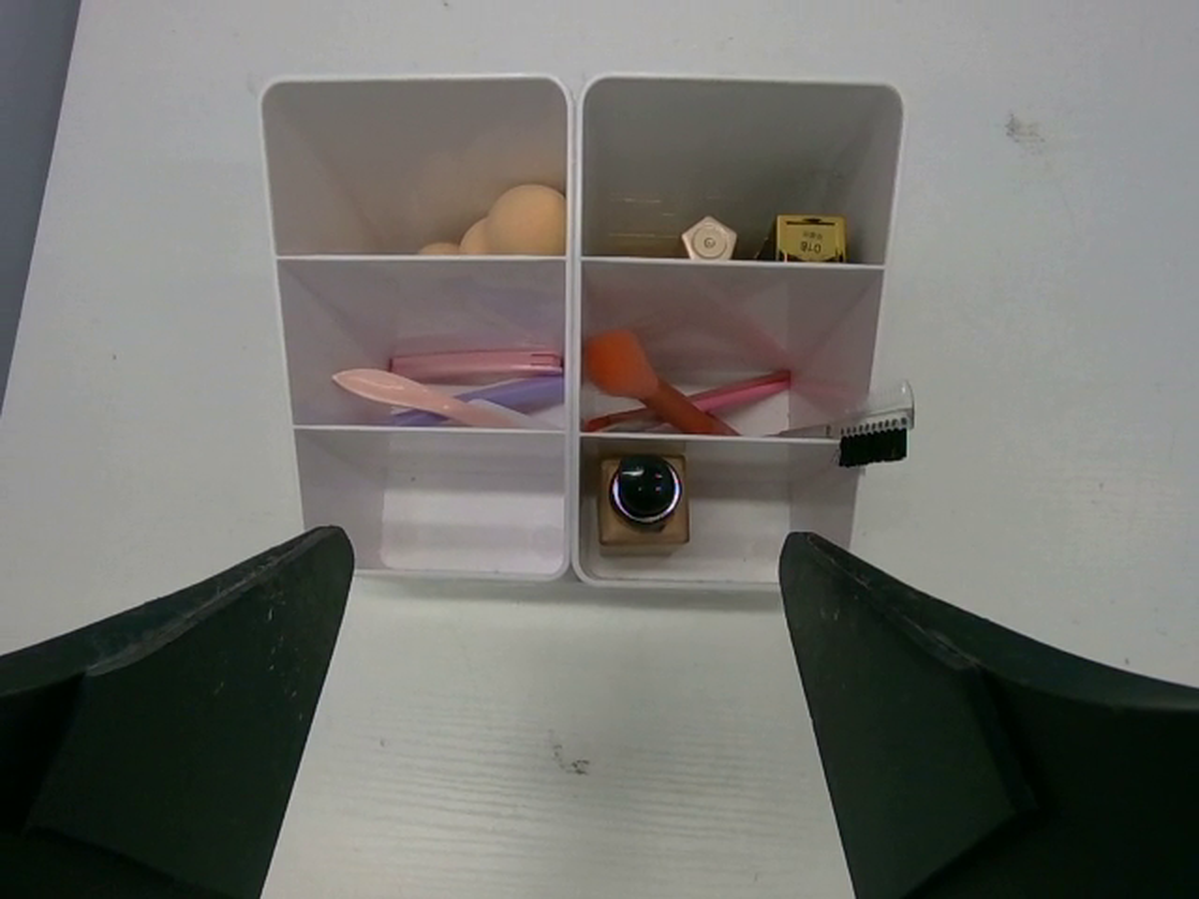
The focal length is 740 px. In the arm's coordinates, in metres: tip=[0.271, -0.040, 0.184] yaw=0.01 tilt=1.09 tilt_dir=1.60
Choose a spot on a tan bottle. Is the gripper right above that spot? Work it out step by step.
Tan bottle: pixel (645, 502)
Going straight down, the gripper lands at: (583, 572)
Offset right in the picture ≈ 0.020 m
Offset up in the picture ≈ 0.021 m
Picture right, in the arm's axes = (cos(yaw), sin(yaw)) = (cos(0.01), sin(0.01)) = (1.000, 0.010)
Picture up, in the arm's axes = (-sin(yaw), cos(yaw)) = (-0.010, 1.000)
Move = offset right × picture right + offset up × picture up = 0.020 × (1.000, 0.010) + 0.021 × (-0.010, 1.000) = (0.020, 0.021) m
Target = tip + move = (0.271, -0.040) + (0.020, 0.021) = (0.291, -0.019) m
Distance to move = √(0.020² + 0.021²) = 0.029 m
Lined up (within 0.02 m)? 0.029 ≥ 0.02, so no
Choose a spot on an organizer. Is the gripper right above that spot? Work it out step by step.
Organizer: pixel (570, 244)
Going straight down, the gripper lands at: (583, 572)
Offset right in the picture ≈ -0.003 m
Offset up in the picture ≈ 0.094 m
Picture right, in the arm's axes = (cos(yaw), sin(yaw)) = (cos(0.01), sin(0.01)) = (1.000, 0.010)
Picture up, in the arm's axes = (-sin(yaw), cos(yaw)) = (-0.010, 1.000)
Move = offset right × picture right + offset up × picture up = -0.003 × (1.000, 0.010) + 0.094 × (-0.010, 1.000) = (-0.004, 0.094) m
Target = tip + move = (0.271, -0.040) + (-0.004, 0.094) = (0.267, 0.054) m
Distance to move = √((-0.004)² + 0.094²) = 0.094 m
Lined up (within 0.02 m)? 0.094 ≥ 0.02, so no
